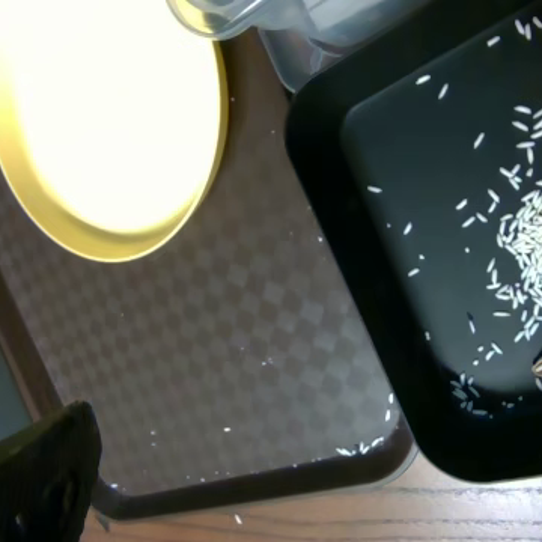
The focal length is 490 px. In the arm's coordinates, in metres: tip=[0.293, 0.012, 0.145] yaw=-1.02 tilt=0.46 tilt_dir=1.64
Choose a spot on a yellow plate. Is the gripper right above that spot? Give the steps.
Yellow plate: at (106, 95)
Spot straight below the gripper: (451, 277)
Offset right in the image ≈ -0.211 m
Offset up in the image ≈ 0.093 m
Image right, in the arm's axes = (cos(yaw), sin(yaw)) = (cos(-1.02), sin(-1.02)) = (0.523, -0.852)
Image up, in the arm's axes = (-sin(yaw), cos(yaw)) = (0.852, 0.523)
Move = offset right × image right + offset up × image up = -0.211 × (0.523, -0.852) + 0.093 × (0.852, 0.523) = (-0.031, 0.228) m
New position = tip + move = (0.293, 0.012) + (-0.031, 0.228) = (0.262, 0.240) m
Distance to move = √((-0.031)² + 0.228²) = 0.230 m
Lined up (within 0.02 m)? 0.230 ≥ 0.02, so no
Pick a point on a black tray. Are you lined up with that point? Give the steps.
Black tray: at (384, 136)
Spot straight below the gripper: (451, 277)
Offset right in the image ≈ -0.035 m
Offset up in the image ≈ 0.066 m
Image right, in the arm's axes = (cos(yaw), sin(yaw)) = (cos(-1.02), sin(-1.02)) = (0.523, -0.852)
Image up, in the arm's axes = (-sin(yaw), cos(yaw)) = (0.852, 0.523)
Move = offset right × image right + offset up × image up = -0.035 × (0.523, -0.852) + 0.066 × (0.852, 0.523) = (0.038, 0.064) m
New position = tip + move = (0.293, 0.012) + (0.038, 0.064) = (0.331, 0.076) m
Distance to move = √(0.038² + 0.064²) = 0.074 m
Lined up (within 0.02 m)? 0.074 ≥ 0.02, so no
